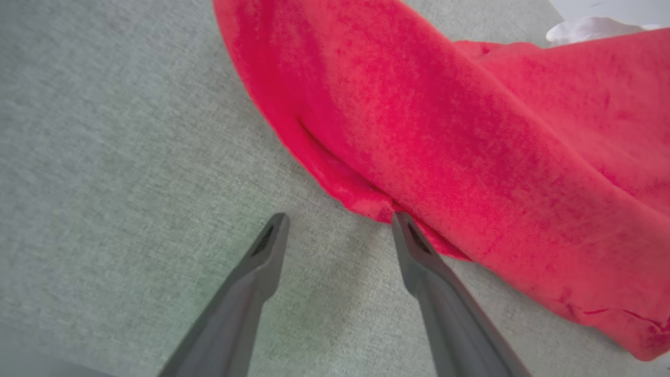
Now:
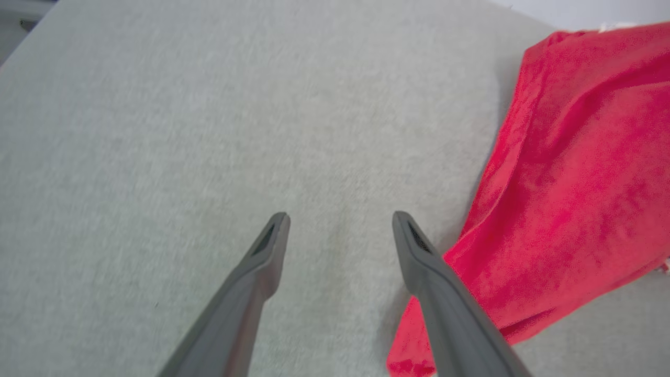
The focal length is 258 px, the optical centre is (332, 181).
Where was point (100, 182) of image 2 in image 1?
out of view
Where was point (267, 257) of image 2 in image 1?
on the gripper
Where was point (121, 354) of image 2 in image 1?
out of view
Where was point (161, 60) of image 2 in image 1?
out of view
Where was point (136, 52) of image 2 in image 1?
out of view
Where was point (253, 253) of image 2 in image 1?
on the gripper
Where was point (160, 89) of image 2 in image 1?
out of view
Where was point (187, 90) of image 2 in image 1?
out of view
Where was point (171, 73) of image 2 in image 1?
out of view
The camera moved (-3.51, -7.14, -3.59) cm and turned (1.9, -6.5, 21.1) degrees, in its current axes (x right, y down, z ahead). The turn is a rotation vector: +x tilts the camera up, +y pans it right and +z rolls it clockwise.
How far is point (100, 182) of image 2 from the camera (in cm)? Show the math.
Same point in image 1: out of view, so can't triangulate
Depth by eye ≈ 13.3 cm
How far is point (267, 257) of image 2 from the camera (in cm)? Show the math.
Same point in image 1: it moves with the camera, so can't triangulate
Depth by eye ≈ 8.1 cm
